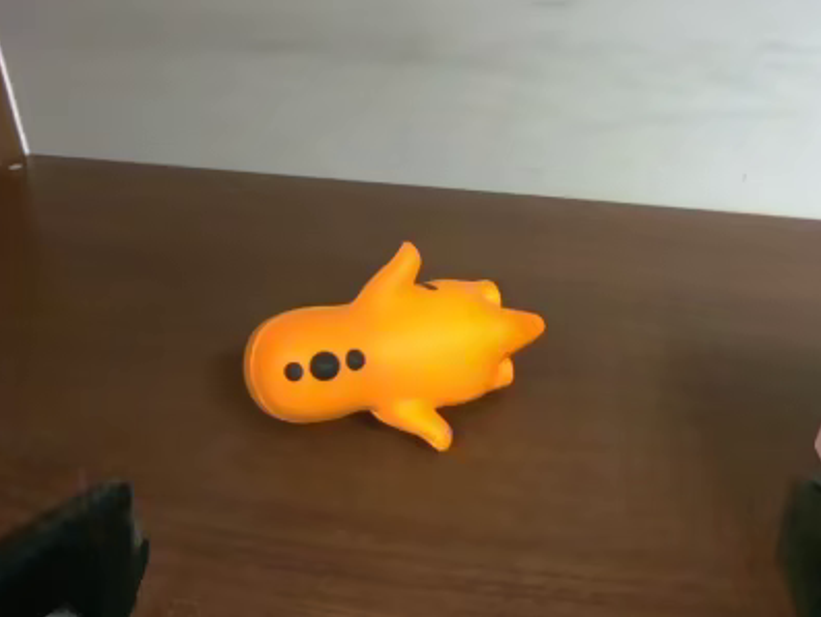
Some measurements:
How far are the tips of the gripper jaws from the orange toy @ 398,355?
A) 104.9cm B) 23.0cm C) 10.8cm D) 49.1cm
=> B
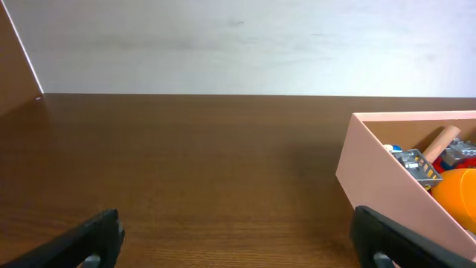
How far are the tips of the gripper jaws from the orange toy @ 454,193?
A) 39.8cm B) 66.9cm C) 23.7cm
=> C
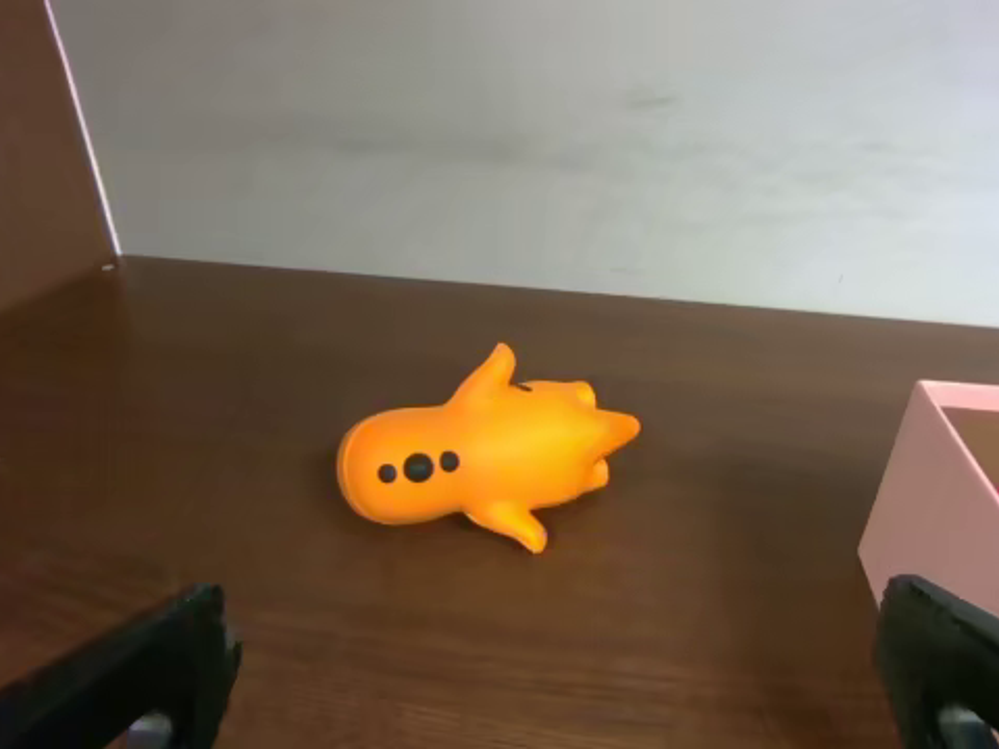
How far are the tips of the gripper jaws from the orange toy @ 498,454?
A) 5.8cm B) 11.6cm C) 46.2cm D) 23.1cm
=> D
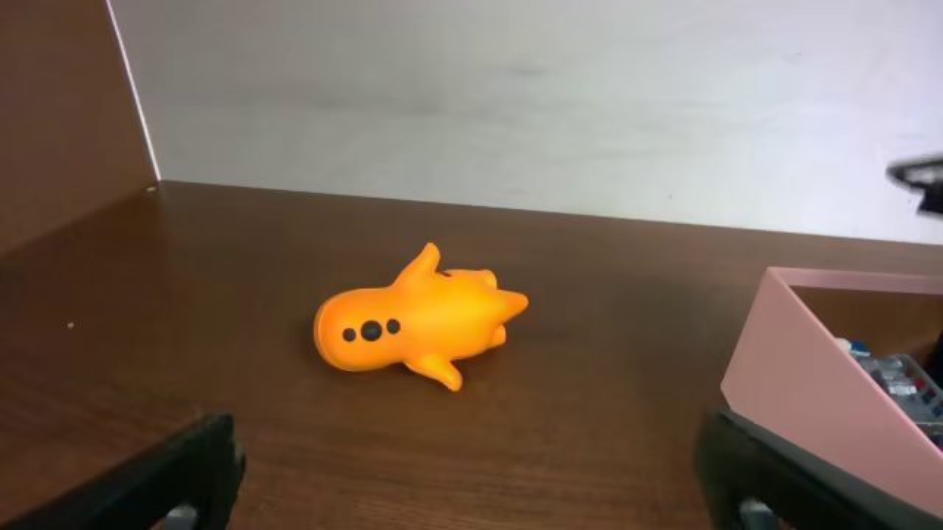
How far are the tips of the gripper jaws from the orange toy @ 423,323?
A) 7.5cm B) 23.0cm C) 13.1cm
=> B
